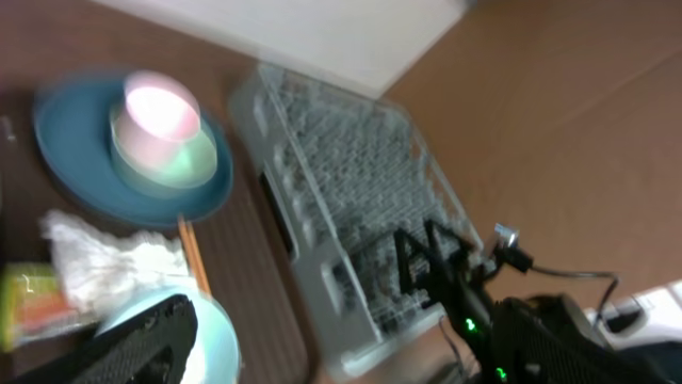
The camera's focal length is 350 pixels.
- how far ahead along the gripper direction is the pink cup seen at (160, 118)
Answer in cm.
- approx. 31.3 cm
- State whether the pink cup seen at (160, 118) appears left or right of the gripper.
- left
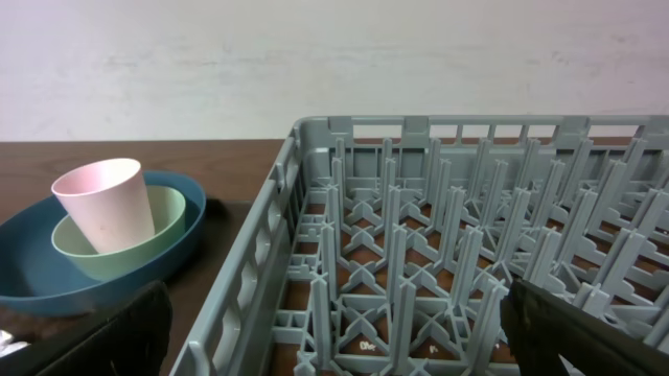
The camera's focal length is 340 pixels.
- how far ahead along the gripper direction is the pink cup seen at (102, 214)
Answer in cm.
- approx. 19.2 cm
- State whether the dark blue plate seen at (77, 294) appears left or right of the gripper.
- left
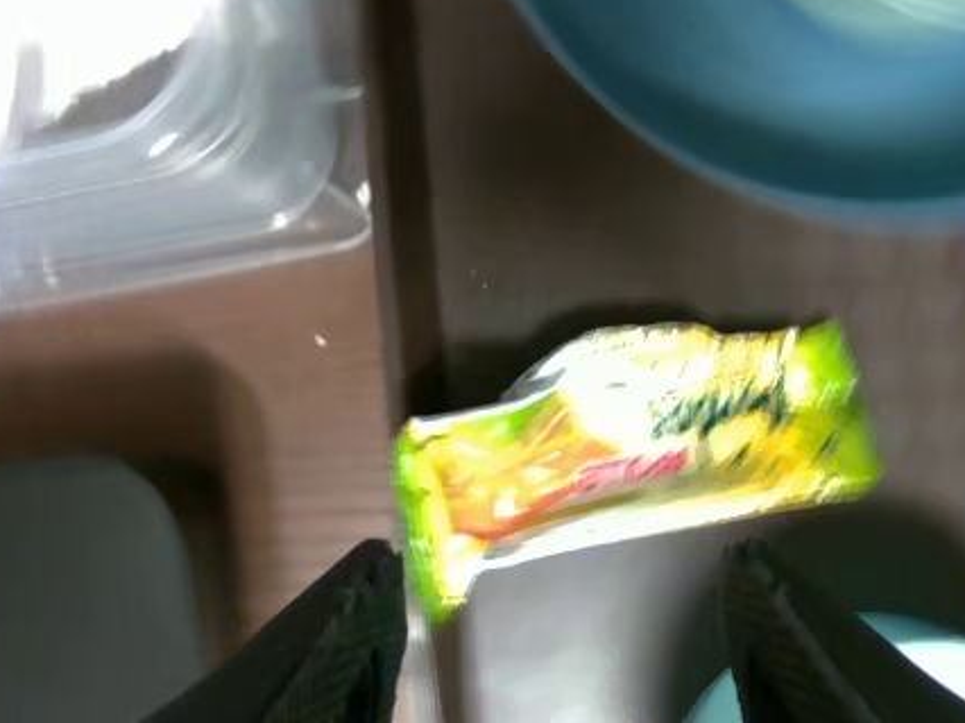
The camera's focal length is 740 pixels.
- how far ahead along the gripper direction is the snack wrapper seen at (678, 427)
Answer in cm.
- approx. 9.8 cm
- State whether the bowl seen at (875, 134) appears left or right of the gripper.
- right
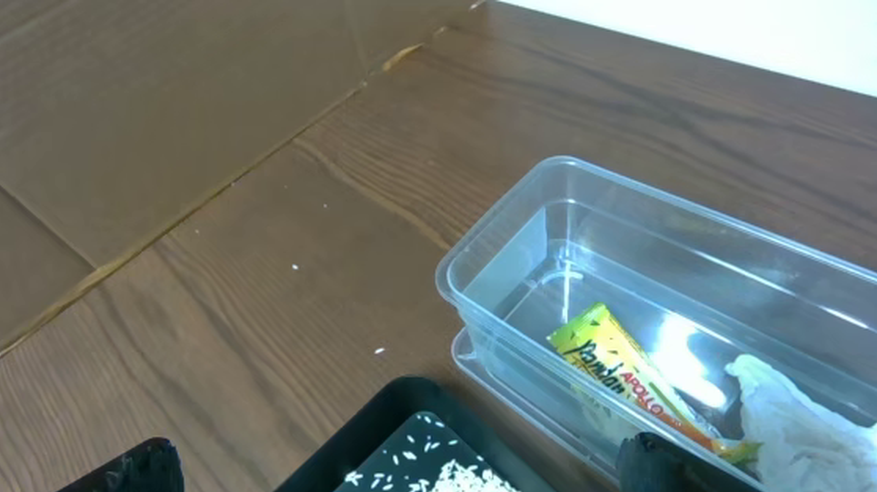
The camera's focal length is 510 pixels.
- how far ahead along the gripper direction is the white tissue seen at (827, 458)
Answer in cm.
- approx. 12.9 cm
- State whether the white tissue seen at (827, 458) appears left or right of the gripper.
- right
